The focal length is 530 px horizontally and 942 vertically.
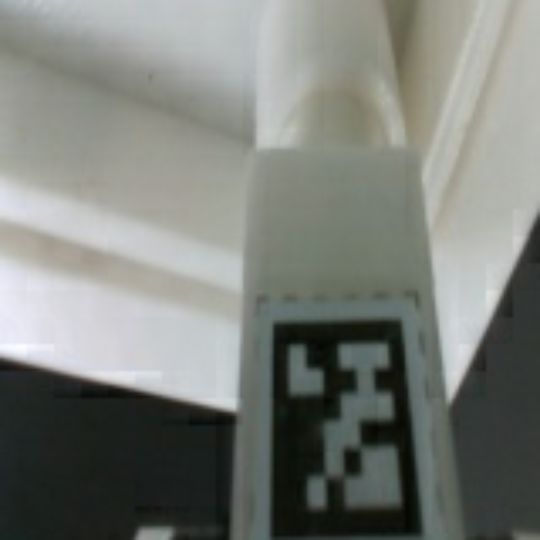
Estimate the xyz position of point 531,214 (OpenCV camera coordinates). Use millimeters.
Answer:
(59, -7, 118)

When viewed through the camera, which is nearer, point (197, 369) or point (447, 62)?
point (447, 62)

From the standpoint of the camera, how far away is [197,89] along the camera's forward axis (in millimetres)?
141

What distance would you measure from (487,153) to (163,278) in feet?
0.254

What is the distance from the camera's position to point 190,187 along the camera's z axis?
134 mm

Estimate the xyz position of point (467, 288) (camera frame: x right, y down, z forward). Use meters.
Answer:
(0.049, 0.003, 0.129)

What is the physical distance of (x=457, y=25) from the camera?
110 millimetres

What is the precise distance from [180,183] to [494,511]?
16.6 cm

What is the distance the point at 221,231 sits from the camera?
0.427 feet

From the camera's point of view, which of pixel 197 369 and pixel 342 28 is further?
pixel 197 369

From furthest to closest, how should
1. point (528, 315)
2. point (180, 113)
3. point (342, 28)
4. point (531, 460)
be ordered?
1. point (531, 460)
2. point (528, 315)
3. point (180, 113)
4. point (342, 28)

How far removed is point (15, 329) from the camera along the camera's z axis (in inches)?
5.37

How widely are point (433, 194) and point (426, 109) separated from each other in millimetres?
11

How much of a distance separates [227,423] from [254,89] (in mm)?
84

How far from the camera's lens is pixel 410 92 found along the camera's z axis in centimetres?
13.0

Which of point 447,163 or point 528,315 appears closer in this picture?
point 447,163

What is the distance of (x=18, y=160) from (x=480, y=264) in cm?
10.8

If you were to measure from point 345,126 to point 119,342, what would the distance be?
72 mm

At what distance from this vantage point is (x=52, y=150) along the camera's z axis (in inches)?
5.03

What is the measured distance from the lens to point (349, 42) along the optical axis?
0.100 meters

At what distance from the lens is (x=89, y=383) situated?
190mm

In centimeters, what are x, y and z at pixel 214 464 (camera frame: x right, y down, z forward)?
(-2.2, 4.3, 21.0)

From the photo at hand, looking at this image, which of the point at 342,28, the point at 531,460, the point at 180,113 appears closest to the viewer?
the point at 342,28
